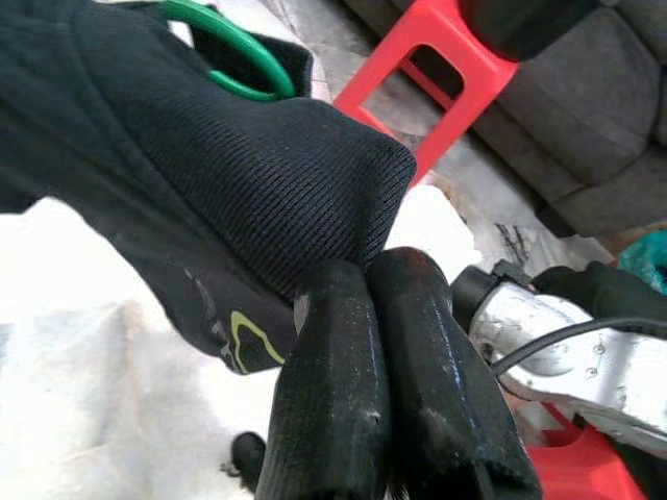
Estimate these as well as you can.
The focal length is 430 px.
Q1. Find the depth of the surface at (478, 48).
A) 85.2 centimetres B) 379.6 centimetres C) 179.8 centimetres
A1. A

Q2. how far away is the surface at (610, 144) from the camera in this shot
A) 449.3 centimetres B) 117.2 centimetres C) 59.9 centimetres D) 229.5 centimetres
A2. B

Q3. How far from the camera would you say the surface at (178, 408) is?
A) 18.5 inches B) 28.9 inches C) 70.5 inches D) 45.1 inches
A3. B

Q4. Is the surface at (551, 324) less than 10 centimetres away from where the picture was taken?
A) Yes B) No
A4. B

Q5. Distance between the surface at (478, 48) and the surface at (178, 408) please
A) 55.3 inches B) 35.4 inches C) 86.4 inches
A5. B

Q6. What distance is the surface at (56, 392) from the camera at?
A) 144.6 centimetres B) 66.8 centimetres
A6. B

